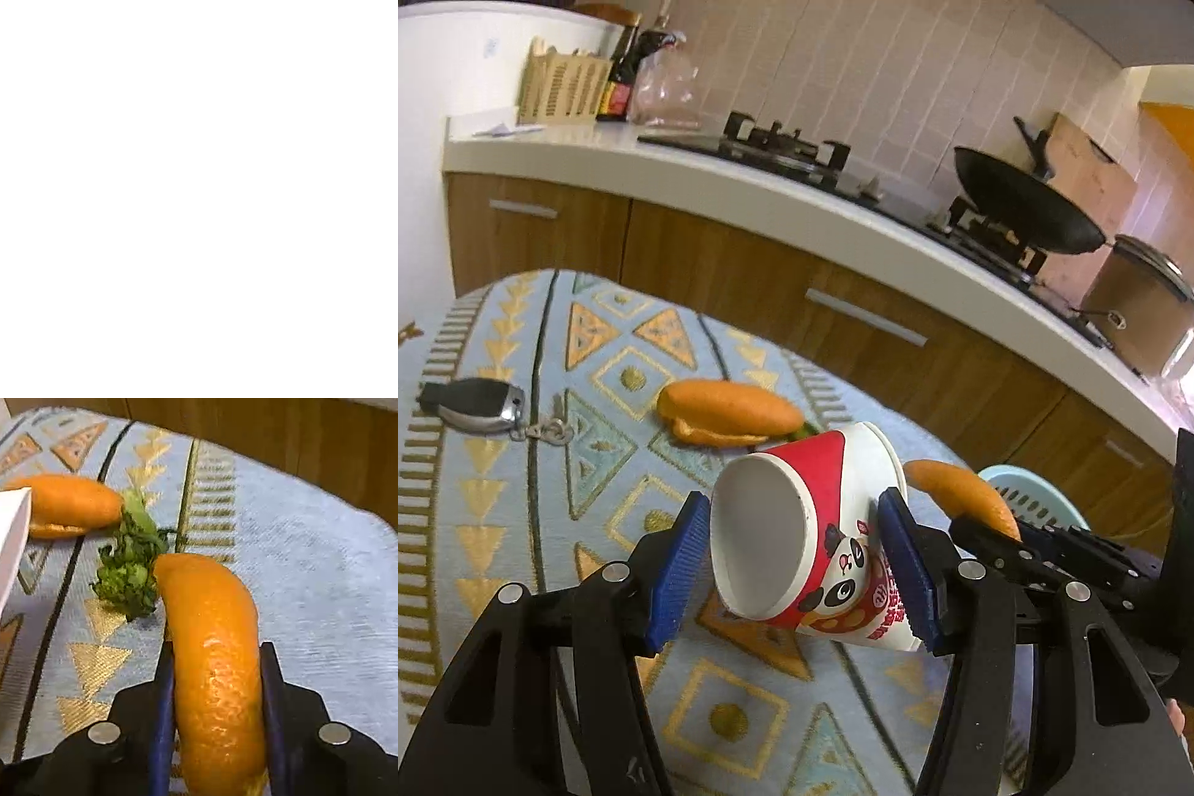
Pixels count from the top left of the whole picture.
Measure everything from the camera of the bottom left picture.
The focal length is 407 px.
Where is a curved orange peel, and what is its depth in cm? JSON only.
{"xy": [215, 712], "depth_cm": 8.9}
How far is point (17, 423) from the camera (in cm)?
35.9
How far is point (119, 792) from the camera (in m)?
0.065
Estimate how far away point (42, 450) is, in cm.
30.1
